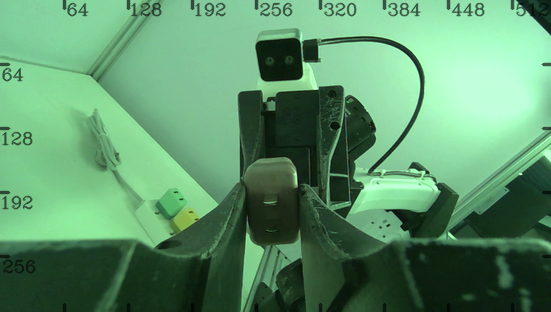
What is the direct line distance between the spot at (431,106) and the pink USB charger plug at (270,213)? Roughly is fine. From the spot at (431,106) to the pink USB charger plug at (270,213) it is 30 in.
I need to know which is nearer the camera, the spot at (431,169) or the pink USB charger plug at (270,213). Between the pink USB charger plug at (270,213) and the spot at (431,169), the nearer to the camera turns out to be the pink USB charger plug at (270,213).
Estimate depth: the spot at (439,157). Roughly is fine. Looking through the camera, the spot at (439,157) is about 30 in away.
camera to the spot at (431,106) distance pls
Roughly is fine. Judging by eye, the spot at (431,106) is 30 in from the camera.
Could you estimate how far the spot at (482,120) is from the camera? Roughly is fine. The spot at (482,120) appears at a camera distance of 29 in.
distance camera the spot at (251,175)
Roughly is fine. The scene depth at the spot at (251,175) is 5 in.
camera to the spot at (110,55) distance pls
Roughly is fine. The distance from the camera to the spot at (110,55) is 32 in.
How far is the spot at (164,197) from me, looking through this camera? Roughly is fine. The scene depth at the spot at (164,197) is 21 in.
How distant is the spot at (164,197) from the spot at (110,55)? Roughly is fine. distance from the spot at (110,55) to the spot at (164,197) is roughly 21 in
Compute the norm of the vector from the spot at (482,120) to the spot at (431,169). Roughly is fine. From the spot at (482,120) to the spot at (431,169) it is 7 in.
